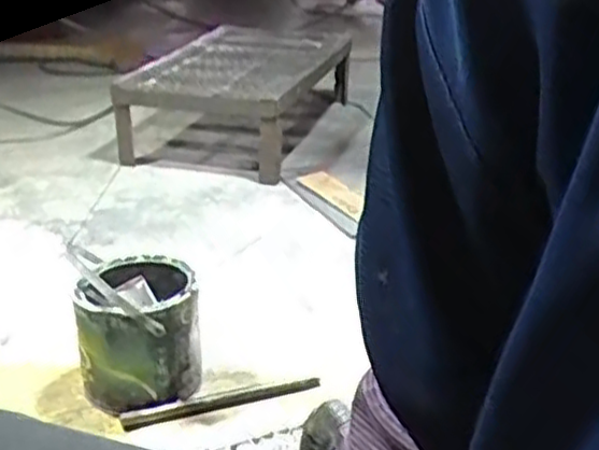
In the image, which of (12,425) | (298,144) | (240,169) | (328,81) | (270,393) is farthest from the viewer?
(328,81)

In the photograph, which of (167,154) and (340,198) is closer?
(340,198)

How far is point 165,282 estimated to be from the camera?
1059 mm

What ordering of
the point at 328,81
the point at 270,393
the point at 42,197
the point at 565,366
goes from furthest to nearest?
the point at 328,81
the point at 42,197
the point at 270,393
the point at 565,366

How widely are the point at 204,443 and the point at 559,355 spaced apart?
2.684 ft

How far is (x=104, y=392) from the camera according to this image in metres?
1.008

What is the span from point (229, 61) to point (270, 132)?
350mm

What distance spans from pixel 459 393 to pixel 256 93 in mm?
1477

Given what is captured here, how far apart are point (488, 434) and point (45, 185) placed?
1.398 meters

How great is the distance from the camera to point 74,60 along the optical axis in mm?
1870

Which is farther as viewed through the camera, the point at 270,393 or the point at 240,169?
the point at 240,169

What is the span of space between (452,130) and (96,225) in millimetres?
1276

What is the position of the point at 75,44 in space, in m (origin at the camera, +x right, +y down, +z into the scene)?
(-0.537, -0.433, 1.906)

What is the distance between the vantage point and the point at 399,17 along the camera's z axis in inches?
9.52

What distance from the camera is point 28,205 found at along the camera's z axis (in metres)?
1.465

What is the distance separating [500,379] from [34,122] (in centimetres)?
142.2

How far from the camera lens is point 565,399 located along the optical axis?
19.4 centimetres

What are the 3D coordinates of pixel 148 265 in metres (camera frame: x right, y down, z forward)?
(-0.198, 0.053, 1.045)

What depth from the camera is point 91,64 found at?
6.441 ft

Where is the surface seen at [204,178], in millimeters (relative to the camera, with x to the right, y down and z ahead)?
(-191, -94, 1604)

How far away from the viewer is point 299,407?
42.09 inches

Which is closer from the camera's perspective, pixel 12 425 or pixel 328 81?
pixel 12 425

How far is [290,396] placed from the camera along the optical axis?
42.03 inches
